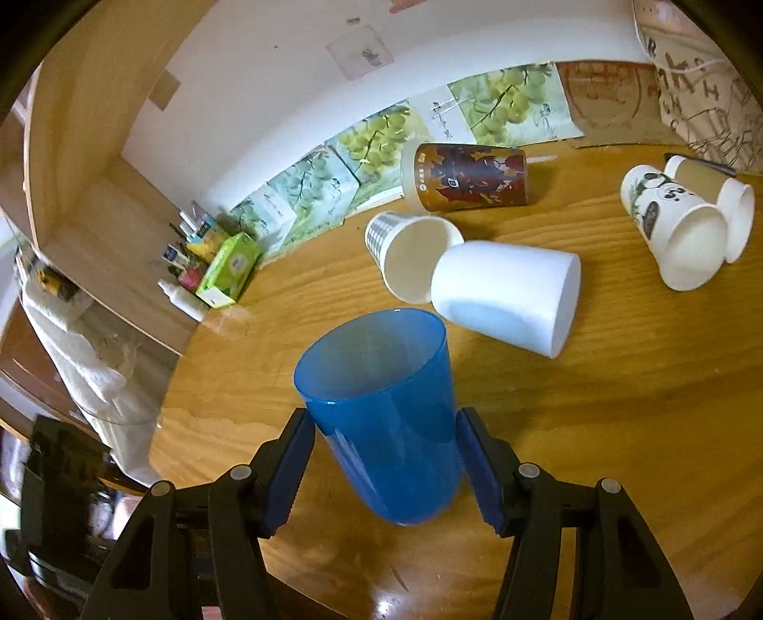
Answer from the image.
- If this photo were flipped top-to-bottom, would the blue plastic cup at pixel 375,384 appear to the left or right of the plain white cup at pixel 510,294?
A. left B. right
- A. left
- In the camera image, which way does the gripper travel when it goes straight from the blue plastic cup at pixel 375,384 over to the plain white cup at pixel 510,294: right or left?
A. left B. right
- B. right
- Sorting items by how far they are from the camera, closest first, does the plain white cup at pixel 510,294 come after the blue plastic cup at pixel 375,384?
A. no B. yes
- B. yes
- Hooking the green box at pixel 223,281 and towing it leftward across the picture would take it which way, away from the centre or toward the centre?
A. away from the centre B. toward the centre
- A. away from the centre
